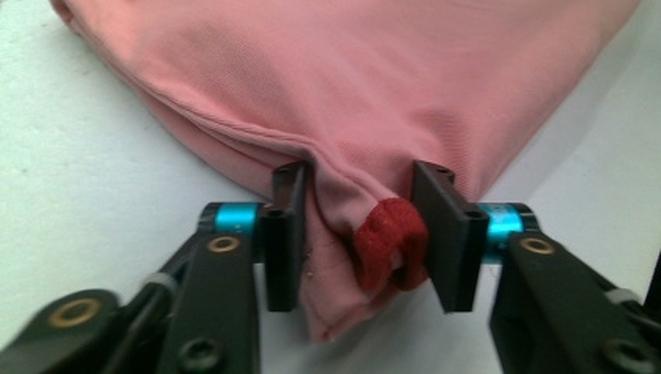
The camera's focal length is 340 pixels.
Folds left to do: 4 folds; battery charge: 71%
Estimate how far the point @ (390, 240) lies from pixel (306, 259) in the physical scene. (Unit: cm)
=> 2.1 cm.
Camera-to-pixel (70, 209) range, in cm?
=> 10.2 cm.
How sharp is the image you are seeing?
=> Somewhat soft and slightly blurry.
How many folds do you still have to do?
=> I have 4 folds left to do.
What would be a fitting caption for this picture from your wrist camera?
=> A robot gripper closes in on the corner of a pink cloth with a red patch.
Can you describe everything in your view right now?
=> A piece of pink fabric lies on a pale surface, with a small dark red section near its gathered corner. The two black fingers of my gripper are on either side of that corner, and each has a bright blue part behind it.
